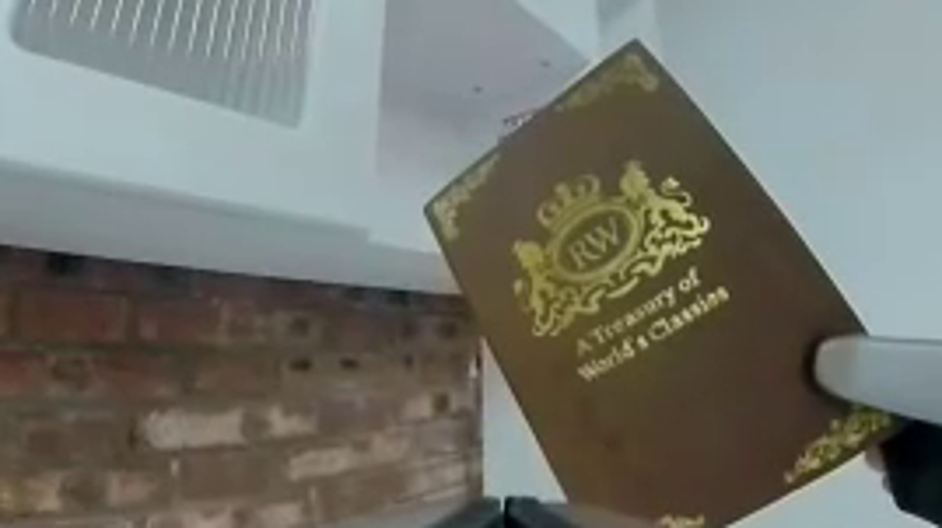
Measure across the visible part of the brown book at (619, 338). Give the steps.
True size ≈ 14.9 cm
Edges: (523, 408), (787, 218)
Size in the image = √((787 − 523)² + (408 − 218)²) = 325 px
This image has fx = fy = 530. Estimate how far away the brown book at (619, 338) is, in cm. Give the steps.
Depth = focal length × true size / size in the image = 530 × 14.9 / 325 = 24.3 cm
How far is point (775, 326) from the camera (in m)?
0.206
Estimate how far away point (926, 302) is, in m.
0.857
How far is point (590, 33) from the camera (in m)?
0.743
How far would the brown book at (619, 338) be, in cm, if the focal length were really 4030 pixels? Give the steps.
Depth = focal length × true size / size in the image = 4030 × 14.9 / 325 = 184.8 cm
